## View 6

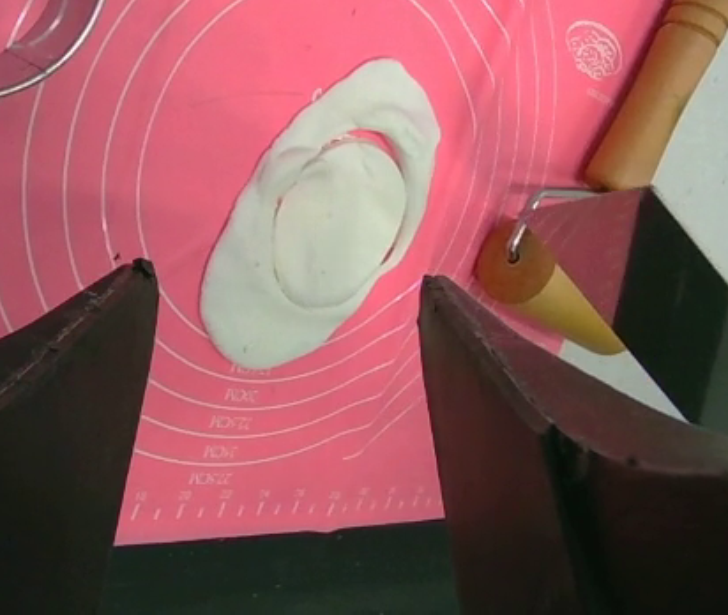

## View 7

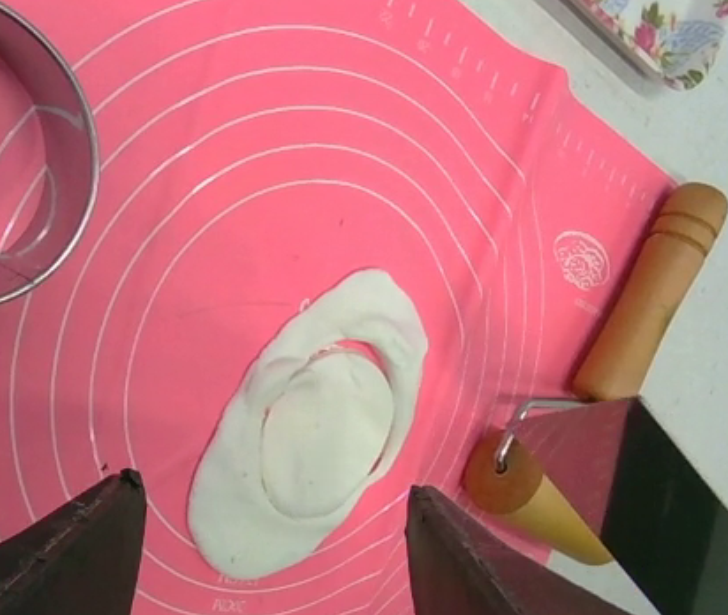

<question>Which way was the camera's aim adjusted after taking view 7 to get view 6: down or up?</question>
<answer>down</answer>
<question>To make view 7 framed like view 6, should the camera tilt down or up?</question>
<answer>down</answer>
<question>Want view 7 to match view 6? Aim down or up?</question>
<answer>down</answer>
